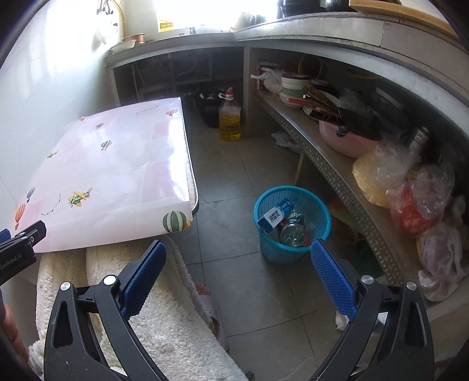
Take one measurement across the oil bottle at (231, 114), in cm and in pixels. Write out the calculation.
Actual size ≈ 14.6 cm
Endpoints: (218, 114), (240, 114)
Size in pixels = 240 - 218 = 22 px
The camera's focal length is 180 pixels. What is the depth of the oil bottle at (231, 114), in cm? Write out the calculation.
Depth = focal length · actual size / size in pixels = 180 · 14.6 / 22 = 119.5 cm
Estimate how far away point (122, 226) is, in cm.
20.7
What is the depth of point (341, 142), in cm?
48.6
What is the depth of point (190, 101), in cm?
150.3
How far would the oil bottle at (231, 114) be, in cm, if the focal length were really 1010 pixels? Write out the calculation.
Depth = focal length · actual size / size in pixels = 1010 · 14.6 / 22 = 670.3 cm
